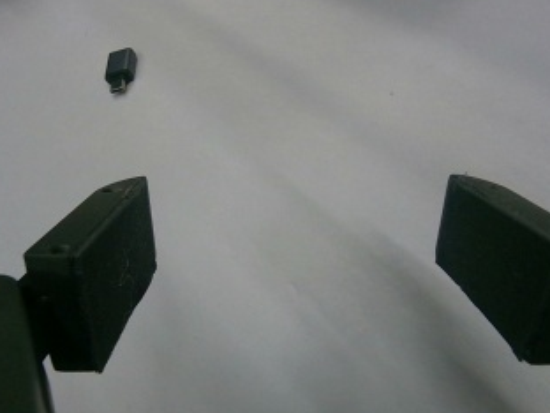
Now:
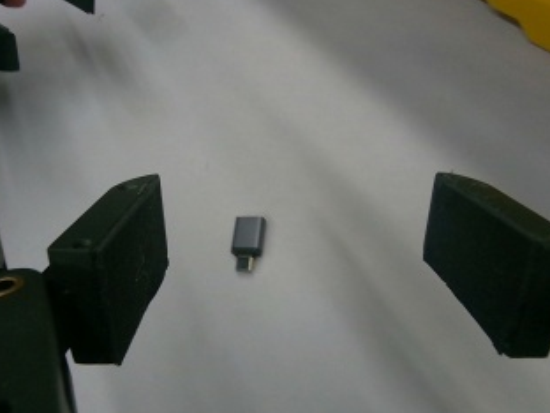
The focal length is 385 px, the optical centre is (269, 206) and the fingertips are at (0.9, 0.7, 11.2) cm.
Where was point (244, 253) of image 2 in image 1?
[116, 77]
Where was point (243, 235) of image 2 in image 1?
[114, 64]
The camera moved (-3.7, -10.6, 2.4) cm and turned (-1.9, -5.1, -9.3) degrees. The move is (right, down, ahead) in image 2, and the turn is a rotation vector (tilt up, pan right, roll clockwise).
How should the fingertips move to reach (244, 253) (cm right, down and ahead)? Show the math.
Same point in image 1: (116, 77)
Lens distortion: small
Corrected for the turn = (116, 77) rotated by (1.9, 5.1, 9.3) degrees = (176, 47)
Shift in y = 47 - 253 = -206 px
Pixels from centre = 47 - 206 = -159 px
Depth = (focal length * move down - pixels from centre * move ahead) / shift = (385 * (-10.6) - (-159) * 2.4) / (-206) = (-4081 - (-381.6)) / (-206) = -3699.4 / (-206) = 18.0 cm
Right of the camera = (x - centre x) * depth / focal length = (244 - 269) * 18.0 / 385 = -1.2 cm
Down from the camera = (y - centre y) * depth / focal length = (253 - 206) * 18.0 / 385 = 2.2 cm
Offset = (right, down, depth) - fingertips = (-1.2, 2.2, 18.0) - (0.9, 0.7, 11.2) = (-2.1, 1.5, 6.8) cm
Would closing now pinch that exact spot? no
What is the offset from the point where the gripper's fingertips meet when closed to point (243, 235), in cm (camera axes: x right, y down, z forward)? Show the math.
Same point in image 1: (114, 64)
Lens distortion: small
Corrected for the turn = (114, 64) rotated by (1.9, 5.1, 9.3) degrees = (176, 33)
Shift in y = 33 - 235 = -202 px
Pixels from centre = 33 - 206 = -173 px
Depth = (focal length * move down - pixels from centre * move ahead) / shift = (385 * (-10.6) - (-173) * 2.4) / (-202) = (-4081 - (-415.2)) / (-202) = -3665.8 / (-202) = 18.1 cm
Right of the camera = (x - centre x) * depth / focal length = (243 - 269) * 18.1 / 385 = -1.2 cm
Down from the camera = (y - centre y) * depth / focal length = (235 - 206) * 18.1 / 385 = 1.4 cm
Offset = (right, down, depth) - fingertips = (-1.2, 1.4, 18.1) - (0.9, 0.7, 11.2) = (-2.1, 0.7, 6.9) cm
Would closing now pinch that exact spot? no
